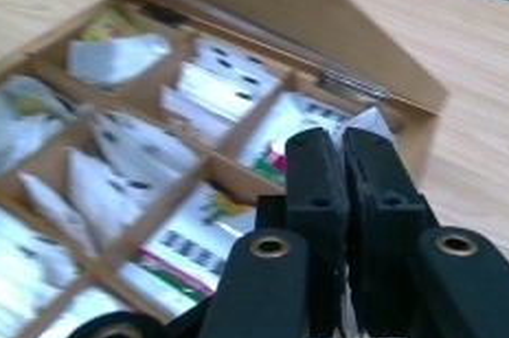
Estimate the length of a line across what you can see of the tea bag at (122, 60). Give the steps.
Real size ≈ 5.2 cm
Endpoints: (68, 66), (158, 57)
Apparent size = √((158 - 68)² + (66 - 57)²) = 90 px
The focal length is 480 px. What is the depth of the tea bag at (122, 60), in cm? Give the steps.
Distance from the camera = focal length × real size / apparent size = 480 × 5.2 / 90 = 27.7 cm
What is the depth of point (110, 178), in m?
0.21
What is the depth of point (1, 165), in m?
0.23
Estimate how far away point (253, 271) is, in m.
0.07
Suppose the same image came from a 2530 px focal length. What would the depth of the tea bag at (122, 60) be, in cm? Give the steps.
Distance from the camera = focal length × real size / apparent size = 2530 × 5.2 / 90 = 146.2 cm
